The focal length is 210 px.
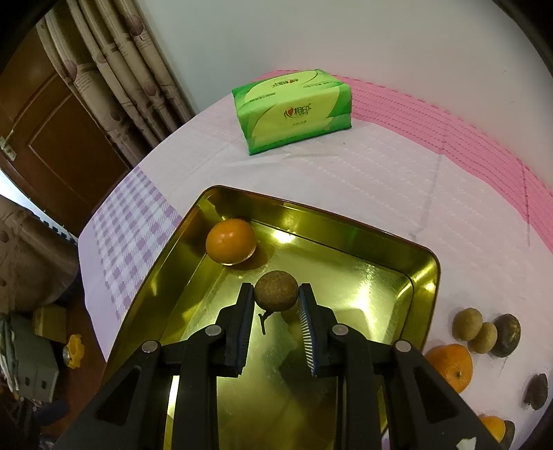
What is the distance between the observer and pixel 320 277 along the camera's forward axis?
0.155 m

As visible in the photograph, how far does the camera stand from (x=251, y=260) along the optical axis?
17.5cm

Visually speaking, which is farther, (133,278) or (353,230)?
(133,278)

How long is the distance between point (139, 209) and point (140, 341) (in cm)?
18.9

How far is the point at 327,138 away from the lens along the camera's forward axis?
23.2cm

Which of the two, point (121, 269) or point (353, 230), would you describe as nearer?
point (353, 230)

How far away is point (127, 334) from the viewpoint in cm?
12.0

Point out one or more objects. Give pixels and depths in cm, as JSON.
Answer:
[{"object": "green tissue pack", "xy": [293, 109], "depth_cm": 20.1}, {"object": "round orange tangerine", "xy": [231, 241], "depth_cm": 15.1}, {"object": "small round brown longan-like fruit", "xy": [275, 291], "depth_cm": 11.0}, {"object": "shallow gold-coloured metal tray", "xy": [420, 287], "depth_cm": 11.5}]

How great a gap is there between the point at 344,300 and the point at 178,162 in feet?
0.925

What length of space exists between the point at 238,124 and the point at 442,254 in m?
0.311

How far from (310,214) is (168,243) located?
0.102m

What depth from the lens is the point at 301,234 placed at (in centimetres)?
16.7

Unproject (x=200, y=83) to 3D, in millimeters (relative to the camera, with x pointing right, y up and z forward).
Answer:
(-306, 620, 666)

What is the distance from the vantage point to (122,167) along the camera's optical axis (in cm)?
91.2

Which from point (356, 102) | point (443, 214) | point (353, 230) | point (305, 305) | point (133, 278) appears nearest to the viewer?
point (305, 305)

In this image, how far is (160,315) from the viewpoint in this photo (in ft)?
0.491

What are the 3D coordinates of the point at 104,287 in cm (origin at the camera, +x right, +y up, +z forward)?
(-22.0, -6.6, 20.3)

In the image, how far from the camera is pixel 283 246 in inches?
6.84
